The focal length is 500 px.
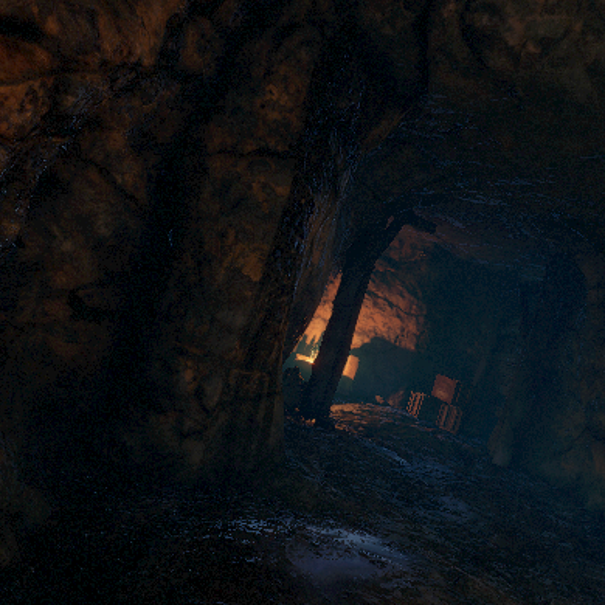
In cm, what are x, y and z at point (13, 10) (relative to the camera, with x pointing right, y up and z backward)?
(-139, 142, -263)

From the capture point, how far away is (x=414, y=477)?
267 inches

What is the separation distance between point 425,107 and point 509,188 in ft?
7.32

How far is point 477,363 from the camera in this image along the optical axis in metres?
13.6

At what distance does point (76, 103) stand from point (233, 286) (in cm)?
187

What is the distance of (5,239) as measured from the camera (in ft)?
10.6

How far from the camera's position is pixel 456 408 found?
38.9 feet

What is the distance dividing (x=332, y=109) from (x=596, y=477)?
7089 mm

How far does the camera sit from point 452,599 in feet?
10.9

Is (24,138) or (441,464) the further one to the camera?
(441,464)

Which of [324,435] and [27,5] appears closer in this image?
[27,5]

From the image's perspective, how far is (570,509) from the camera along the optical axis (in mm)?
7674

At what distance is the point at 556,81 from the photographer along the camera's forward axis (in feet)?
15.0

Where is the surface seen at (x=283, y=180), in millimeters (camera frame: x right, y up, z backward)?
(-151, 1099, -4590)

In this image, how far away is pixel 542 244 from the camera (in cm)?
972

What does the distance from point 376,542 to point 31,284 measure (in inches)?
134

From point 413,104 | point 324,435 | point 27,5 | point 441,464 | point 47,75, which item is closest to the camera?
point 27,5

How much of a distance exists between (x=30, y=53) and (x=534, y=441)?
10.4 meters

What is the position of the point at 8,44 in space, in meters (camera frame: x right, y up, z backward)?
(-1.44, 1.28, -2.68)

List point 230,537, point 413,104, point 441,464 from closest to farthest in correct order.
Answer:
1. point 230,537
2. point 413,104
3. point 441,464

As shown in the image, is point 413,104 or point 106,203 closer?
point 106,203

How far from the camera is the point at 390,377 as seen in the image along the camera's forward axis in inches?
533

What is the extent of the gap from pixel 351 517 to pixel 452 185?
539cm
